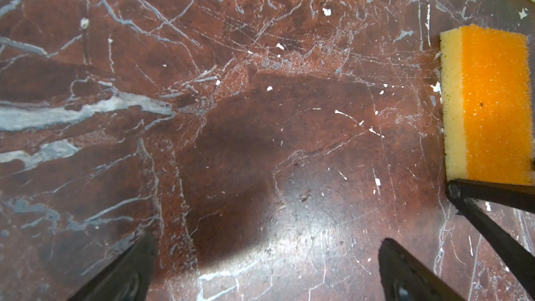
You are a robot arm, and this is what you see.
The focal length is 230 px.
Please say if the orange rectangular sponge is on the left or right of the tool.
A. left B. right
B
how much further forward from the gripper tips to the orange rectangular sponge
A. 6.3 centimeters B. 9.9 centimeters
B
